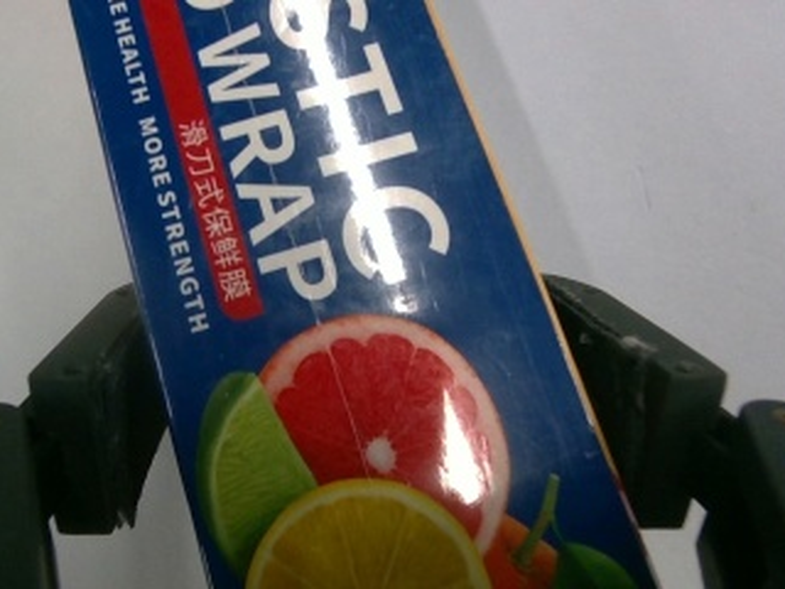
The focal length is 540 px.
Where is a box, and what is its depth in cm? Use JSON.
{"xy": [391, 460], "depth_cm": 6.6}
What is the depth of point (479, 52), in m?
0.135
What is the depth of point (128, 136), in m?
0.074
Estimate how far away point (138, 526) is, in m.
0.115
